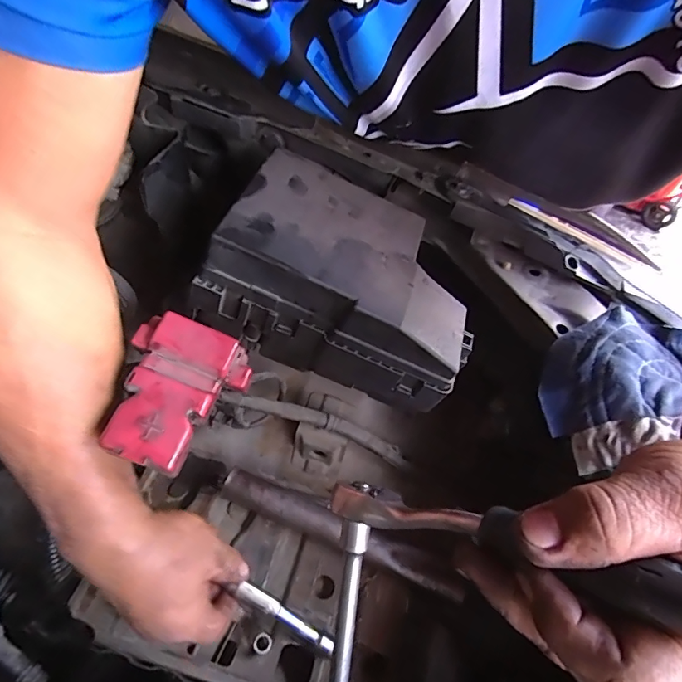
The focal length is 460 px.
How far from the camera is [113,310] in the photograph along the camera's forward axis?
0.308 metres

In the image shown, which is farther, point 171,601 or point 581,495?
point 171,601

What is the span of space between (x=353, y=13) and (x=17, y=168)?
0.174 meters

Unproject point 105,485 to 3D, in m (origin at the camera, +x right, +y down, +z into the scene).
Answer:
(-0.152, 0.093, 0.298)

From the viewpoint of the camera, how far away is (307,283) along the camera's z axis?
344mm

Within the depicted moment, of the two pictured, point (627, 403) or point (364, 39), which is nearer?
point (364, 39)

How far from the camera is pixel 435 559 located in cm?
44.1

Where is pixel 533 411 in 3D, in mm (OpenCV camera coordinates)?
(183, 67, 438)

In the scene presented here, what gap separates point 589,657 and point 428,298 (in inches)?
10.33

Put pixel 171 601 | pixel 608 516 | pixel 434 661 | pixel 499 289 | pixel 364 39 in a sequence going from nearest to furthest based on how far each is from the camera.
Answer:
pixel 608 516 < pixel 364 39 < pixel 171 601 < pixel 434 661 < pixel 499 289

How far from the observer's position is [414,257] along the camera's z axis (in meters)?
0.389

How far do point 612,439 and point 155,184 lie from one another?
0.411 meters

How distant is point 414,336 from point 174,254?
255 millimetres

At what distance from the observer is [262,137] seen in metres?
0.446

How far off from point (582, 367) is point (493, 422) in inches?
5.18

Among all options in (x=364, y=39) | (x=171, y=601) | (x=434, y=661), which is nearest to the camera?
(x=364, y=39)

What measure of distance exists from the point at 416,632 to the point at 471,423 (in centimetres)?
20.0

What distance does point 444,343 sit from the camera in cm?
36.1

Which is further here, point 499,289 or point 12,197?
point 499,289

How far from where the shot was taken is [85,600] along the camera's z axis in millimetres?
403

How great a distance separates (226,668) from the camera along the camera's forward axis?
0.387 m

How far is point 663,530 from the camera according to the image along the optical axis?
0.154 meters

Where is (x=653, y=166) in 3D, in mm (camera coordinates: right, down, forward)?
(189, -106, 280)
